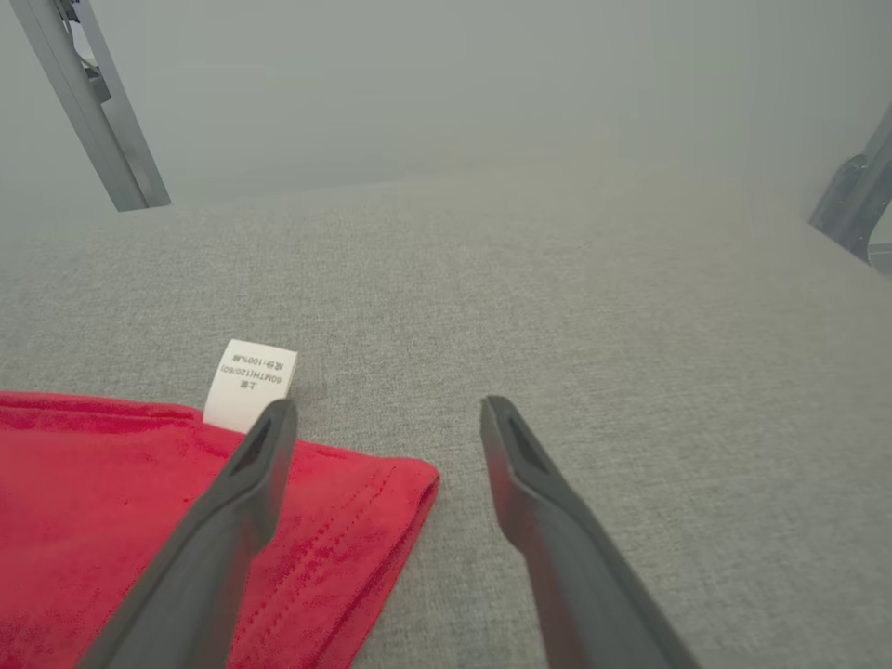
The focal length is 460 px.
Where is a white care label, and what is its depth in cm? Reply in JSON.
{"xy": [254, 377], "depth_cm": 15.5}
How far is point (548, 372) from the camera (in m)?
0.182
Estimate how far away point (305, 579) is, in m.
0.116
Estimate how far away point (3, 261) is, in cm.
27.7
